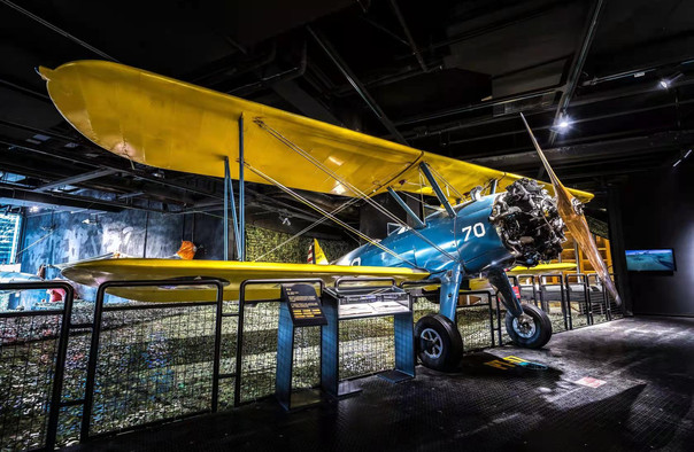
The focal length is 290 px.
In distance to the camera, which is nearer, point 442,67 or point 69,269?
point 69,269

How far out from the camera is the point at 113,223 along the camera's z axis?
1174cm

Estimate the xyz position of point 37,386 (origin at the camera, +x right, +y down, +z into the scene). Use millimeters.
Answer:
(-2697, 1396, 2551)

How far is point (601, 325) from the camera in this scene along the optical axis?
5621 mm

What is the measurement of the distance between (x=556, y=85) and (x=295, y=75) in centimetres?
352

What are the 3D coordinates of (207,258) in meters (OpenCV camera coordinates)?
(-4.30, 1.01, 9.02)

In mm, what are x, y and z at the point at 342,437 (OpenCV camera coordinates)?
(-22, 1164, 1608)

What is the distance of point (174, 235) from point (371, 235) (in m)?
6.93

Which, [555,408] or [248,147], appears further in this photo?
[248,147]

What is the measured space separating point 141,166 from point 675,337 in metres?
9.89

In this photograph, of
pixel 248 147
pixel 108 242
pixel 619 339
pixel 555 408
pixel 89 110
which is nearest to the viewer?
pixel 555 408

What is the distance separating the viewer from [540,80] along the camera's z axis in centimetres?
388

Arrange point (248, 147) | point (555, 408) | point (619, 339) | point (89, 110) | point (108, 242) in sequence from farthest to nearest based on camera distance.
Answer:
point (108, 242), point (619, 339), point (248, 147), point (89, 110), point (555, 408)

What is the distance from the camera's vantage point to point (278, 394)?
210 centimetres

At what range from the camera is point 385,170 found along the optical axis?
13.1 feet

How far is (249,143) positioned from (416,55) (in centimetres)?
225

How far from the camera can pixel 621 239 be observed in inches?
312

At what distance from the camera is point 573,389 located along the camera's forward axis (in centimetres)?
232

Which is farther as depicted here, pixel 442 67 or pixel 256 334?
pixel 256 334

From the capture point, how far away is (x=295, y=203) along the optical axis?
9.95 m

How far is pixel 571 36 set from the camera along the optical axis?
3182 mm

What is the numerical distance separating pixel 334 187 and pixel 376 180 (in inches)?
25.0

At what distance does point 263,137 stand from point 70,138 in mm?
3510
